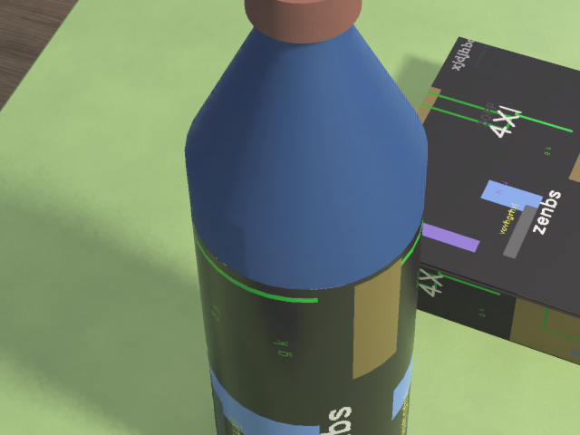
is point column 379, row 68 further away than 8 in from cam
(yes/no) Yes.
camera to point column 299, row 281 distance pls 15.4 in.
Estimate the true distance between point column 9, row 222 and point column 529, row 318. 8.5 in.
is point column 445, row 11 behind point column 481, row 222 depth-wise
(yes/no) Yes.
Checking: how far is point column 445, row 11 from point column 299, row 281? 11.9 in.
